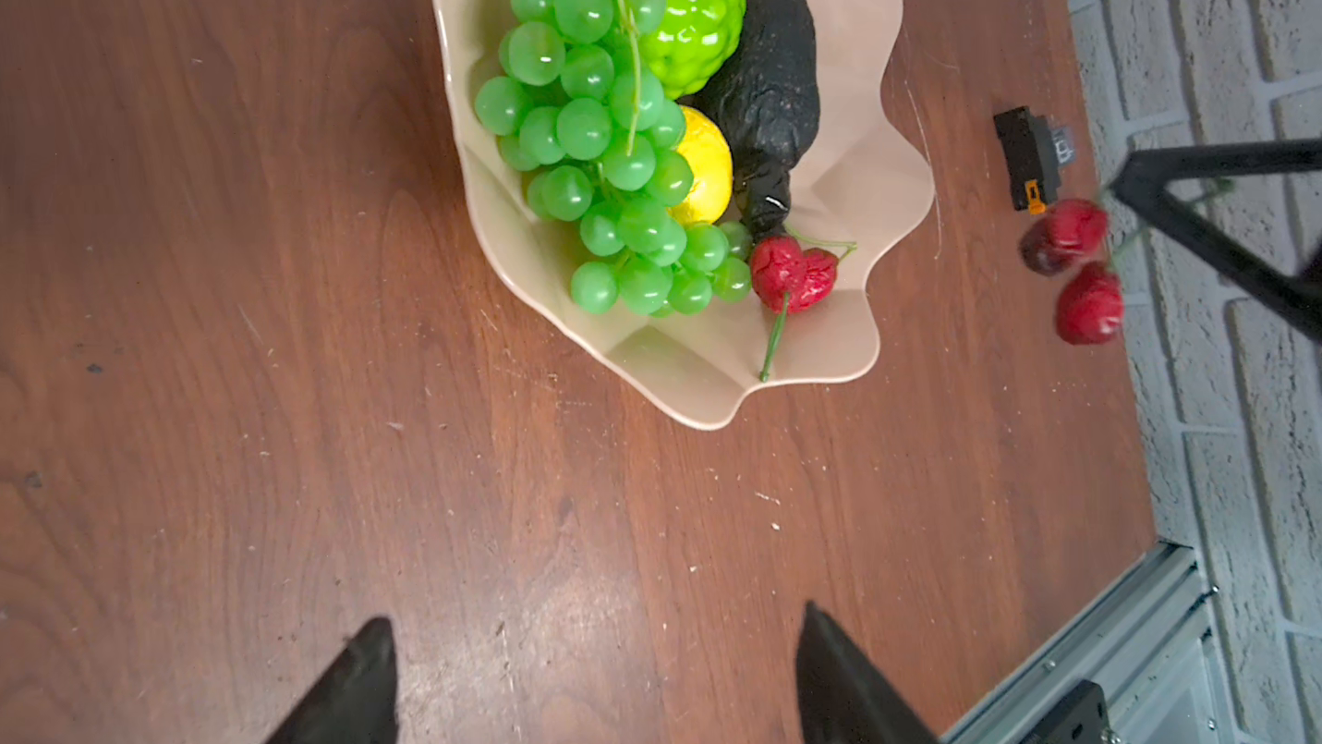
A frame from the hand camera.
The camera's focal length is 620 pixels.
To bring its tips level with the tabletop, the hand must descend 0.170 meters.
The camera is 0.257 meters above the tabletop.
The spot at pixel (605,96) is 0.081 meters above the tabletop.
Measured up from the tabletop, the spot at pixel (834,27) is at 0.045 meters.
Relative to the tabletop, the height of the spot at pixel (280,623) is 0.000 meters.
